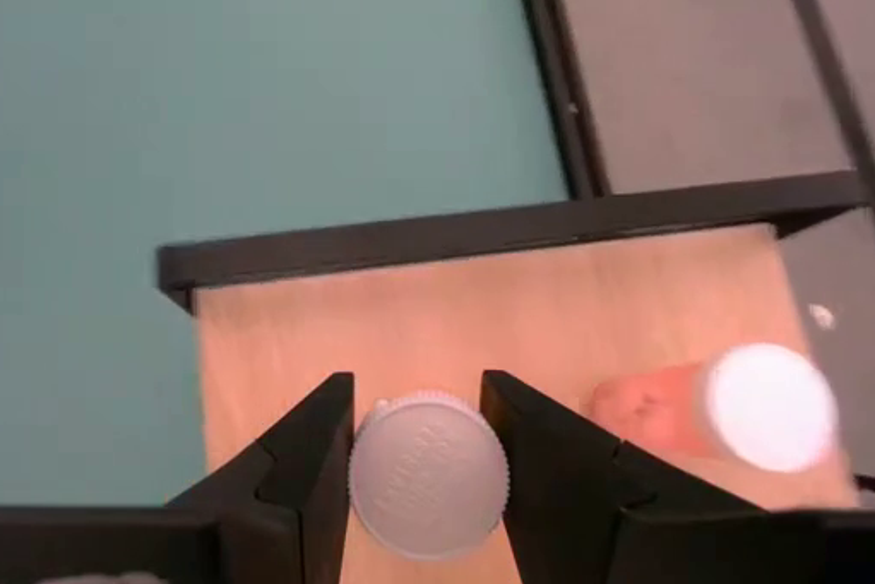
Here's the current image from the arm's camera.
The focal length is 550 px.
Q1. What's the actual width across the round white cap at column 773, row 413?
A: 0.016 m
B: 0.027 m
A1. B: 0.027 m

Q2. I'd like the distance from the camera to the round white cap at column 773, row 413.
A: 0.072 m
B: 0.182 m
C: 0.045 m
D: 0.114 m
A2. D: 0.114 m

